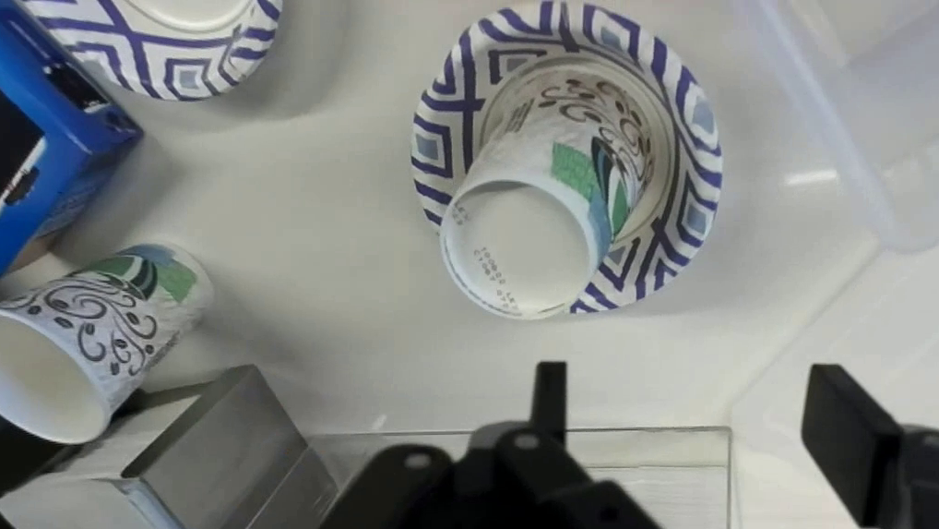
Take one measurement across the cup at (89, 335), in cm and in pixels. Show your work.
Physical size ~ 7.8 cm
Opposite edges: (66, 276), (117, 407)
Size in the image = sqrt((117 - 66)**2 + (407 - 276)**2) = 141 px
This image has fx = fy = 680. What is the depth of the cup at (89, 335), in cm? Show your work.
Distance = focal length * physical size / size in the image = 680 * 7.8 / 141 = 37.6 cm
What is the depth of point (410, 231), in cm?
39.9
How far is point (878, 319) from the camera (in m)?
0.368
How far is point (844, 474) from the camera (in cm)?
14.2
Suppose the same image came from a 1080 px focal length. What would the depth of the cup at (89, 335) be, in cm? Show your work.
Distance = focal length * physical size / size in the image = 1080 * 7.8 / 141 = 59.7 cm
